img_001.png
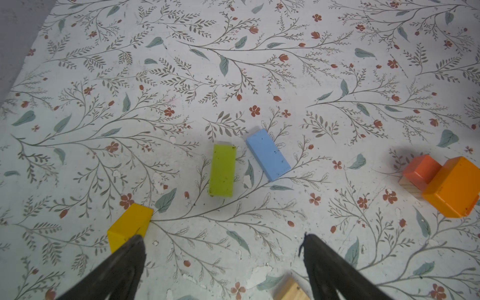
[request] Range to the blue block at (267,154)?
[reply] It's 21.5 centimeters away.
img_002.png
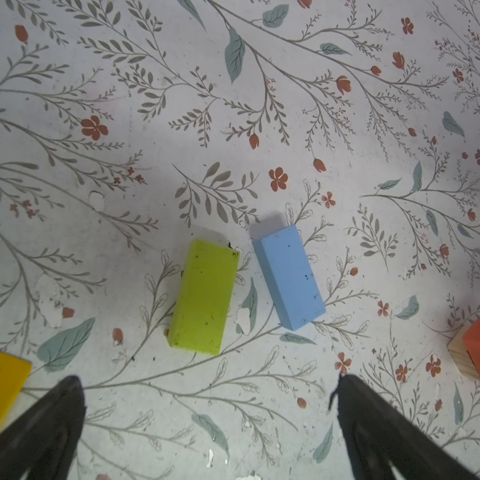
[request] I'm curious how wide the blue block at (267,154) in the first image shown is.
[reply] My estimate is 3.1 centimeters.
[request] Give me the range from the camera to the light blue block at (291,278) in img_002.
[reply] Around 17.9 centimeters.
